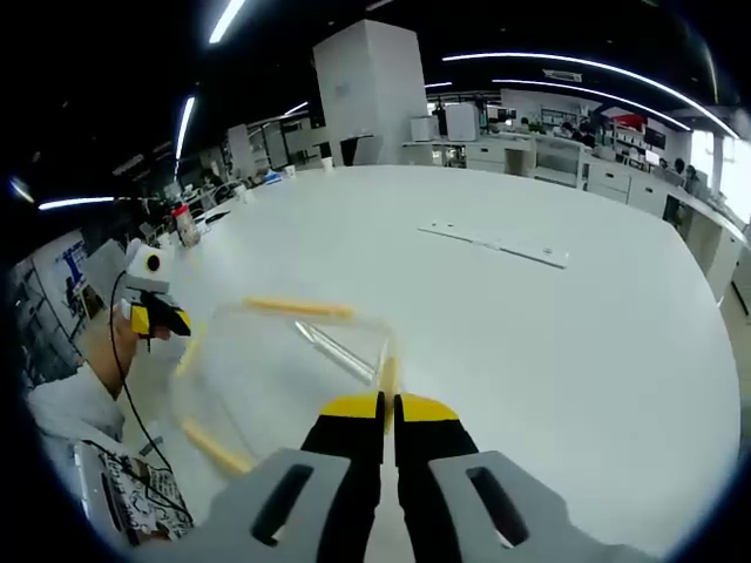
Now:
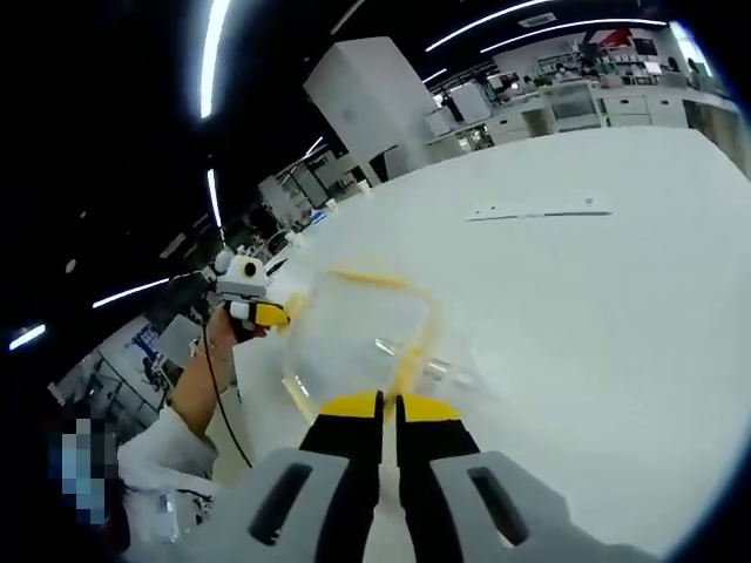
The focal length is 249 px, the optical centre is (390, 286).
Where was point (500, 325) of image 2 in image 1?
[433, 342]
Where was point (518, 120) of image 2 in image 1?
[498, 153]
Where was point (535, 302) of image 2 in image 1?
[473, 329]
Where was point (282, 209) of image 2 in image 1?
[241, 160]
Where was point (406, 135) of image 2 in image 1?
[386, 129]
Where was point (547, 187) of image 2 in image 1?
[510, 224]
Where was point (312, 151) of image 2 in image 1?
[291, 114]
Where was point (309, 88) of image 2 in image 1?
[317, 52]
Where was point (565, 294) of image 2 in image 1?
[503, 330]
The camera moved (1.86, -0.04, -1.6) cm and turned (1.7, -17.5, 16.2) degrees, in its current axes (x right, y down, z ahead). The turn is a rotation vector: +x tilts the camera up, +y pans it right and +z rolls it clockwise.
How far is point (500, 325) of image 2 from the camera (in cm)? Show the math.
In image 1: (433, 342)
Lens distortion: too large to triangulate
Depth ≈ 24.7 cm
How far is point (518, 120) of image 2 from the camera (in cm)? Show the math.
In image 1: (498, 153)
Lens distortion: too large to triangulate
Depth ≈ 158.6 cm
